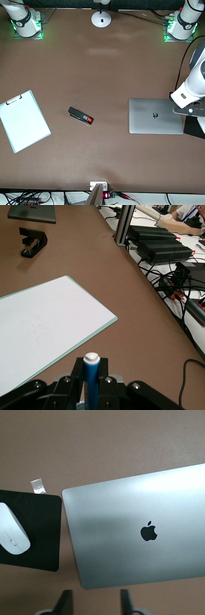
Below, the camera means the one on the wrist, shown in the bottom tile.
The horizontal offset in the image from the tool tip to the dark apple logo at x=148, y=531 is 88 mm to the right.
Pointing the TCP at the dark apple logo at x=148, y=531 means moving it in the image up.
